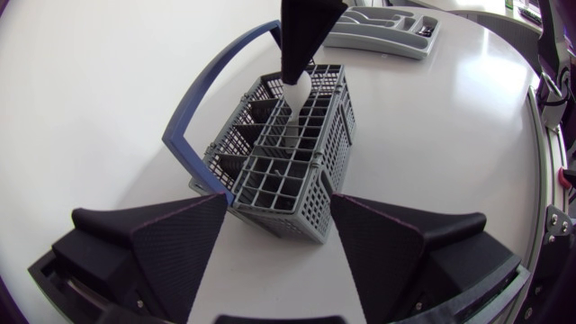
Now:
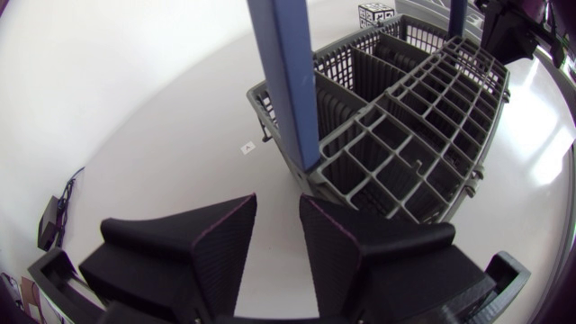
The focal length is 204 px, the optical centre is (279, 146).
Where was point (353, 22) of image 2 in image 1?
hidden
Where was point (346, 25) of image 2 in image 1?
hidden
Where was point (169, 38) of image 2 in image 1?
[142, 123]
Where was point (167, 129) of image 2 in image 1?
[157, 199]
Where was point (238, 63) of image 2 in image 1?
[199, 135]
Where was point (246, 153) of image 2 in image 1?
hidden
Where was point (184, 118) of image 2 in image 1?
[168, 189]
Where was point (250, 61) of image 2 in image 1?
[207, 132]
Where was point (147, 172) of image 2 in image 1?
hidden
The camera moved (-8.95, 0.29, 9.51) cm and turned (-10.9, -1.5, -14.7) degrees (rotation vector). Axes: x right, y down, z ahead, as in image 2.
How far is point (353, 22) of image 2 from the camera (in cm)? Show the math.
In image 1: hidden, so can't triangulate
Estimated depth ≈ 42.8 cm
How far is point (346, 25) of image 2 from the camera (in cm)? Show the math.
In image 1: hidden, so can't triangulate
Estimated depth ≈ 42.5 cm
